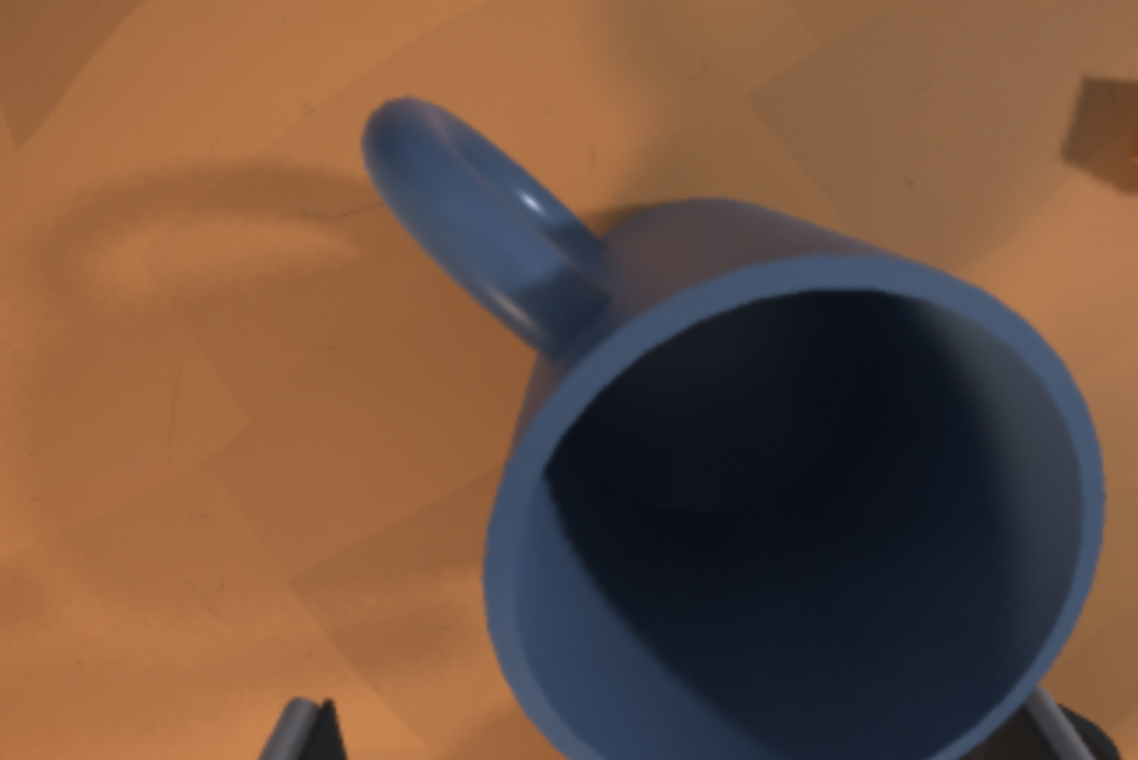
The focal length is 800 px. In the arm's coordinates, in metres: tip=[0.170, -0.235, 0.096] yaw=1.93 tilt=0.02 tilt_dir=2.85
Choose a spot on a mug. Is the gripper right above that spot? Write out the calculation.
Mug: pixel (754, 488)
Where the gripper would land: (648, 523)
Gap right in the picture ≈ 0.022 m
Gap up in the picture ≈ 0.009 m
Picture right, in the arm's axes = (cos(yaw), sin(yaw)) = (cos(1.93), sin(1.93)) = (-0.352, 0.936)
Picture up, in the arm's axes = (-sin(yaw), cos(yaw)) = (-0.936, -0.352)
Move = gap right × picture right + gap up × picture up = 0.022 × (-0.352, 0.936) + 0.009 × (-0.936, -0.352) = (-0.016, 0.017) m
Goal = tip + move = (0.170, -0.235) + (-0.016, 0.017) = (0.154, -0.218) m
Length of the move = √((-0.016)² + 0.017²) = 0.023 m
Lined up (within 0.02 m)? 0.023 ≥ 0.02, so no
